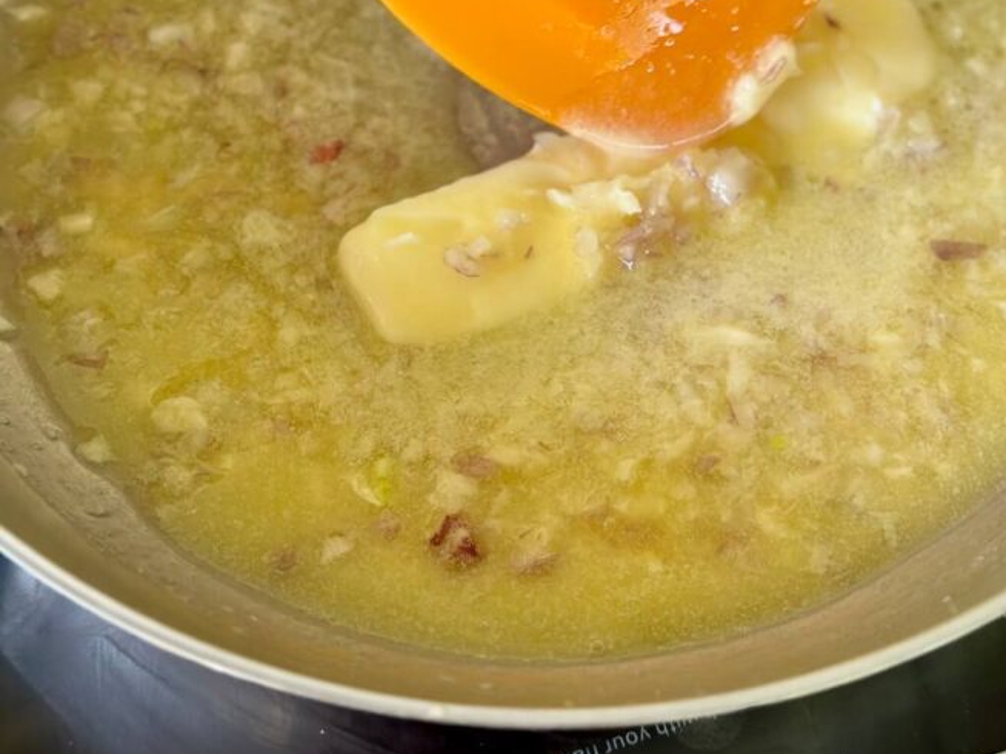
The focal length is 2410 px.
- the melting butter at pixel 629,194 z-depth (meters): 0.445
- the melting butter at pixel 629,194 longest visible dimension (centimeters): 11.6
